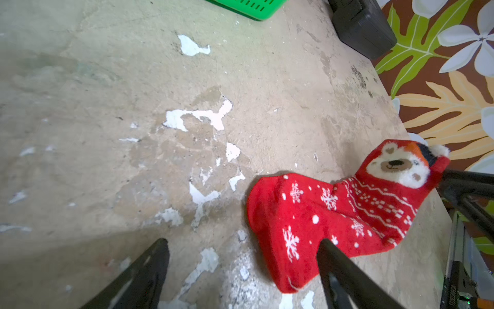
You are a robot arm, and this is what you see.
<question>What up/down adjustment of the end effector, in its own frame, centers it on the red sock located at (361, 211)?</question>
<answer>down: 54 millimetres</answer>
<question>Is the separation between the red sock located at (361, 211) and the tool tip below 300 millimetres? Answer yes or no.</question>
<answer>yes</answer>
